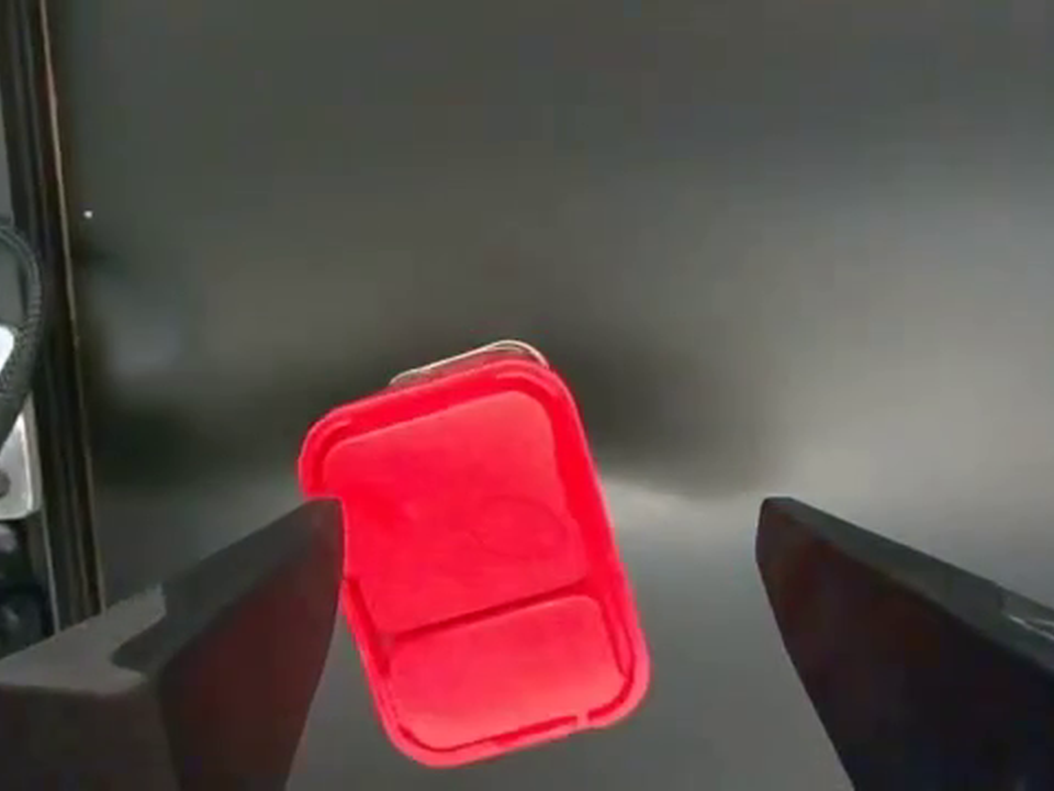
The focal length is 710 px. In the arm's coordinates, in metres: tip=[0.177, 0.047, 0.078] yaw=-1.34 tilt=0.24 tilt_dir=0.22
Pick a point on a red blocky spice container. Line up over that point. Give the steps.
Red blocky spice container: pixel (479, 559)
Where the gripper would land: (550, 511)
Offset right in the picture ~ -0.011 m
Offset up in the picture ~ -0.008 m
Picture right, in the arm's axes = (cos(yaw), sin(yaw)) = (cos(-1.34), sin(-1.34)) = (0.229, -0.973)
Picture up, in the arm's axes = (-sin(yaw), cos(yaw)) = (0.973, 0.229)
Move = offset right * picture right + offset up * picture up = -0.011 * (0.229, -0.973) + (-0.008) * (0.973, 0.229) = (-0.010, 0.009) m
Goal = tip + move = (0.177, 0.047) + (-0.010, 0.009) = (0.167, 0.056) m
Distance to move = sqrt((-0.010)**2 + 0.009**2) = 0.013 m
Lined up before the move (within 0.02 m)? 0.013 < 0.02, so yes
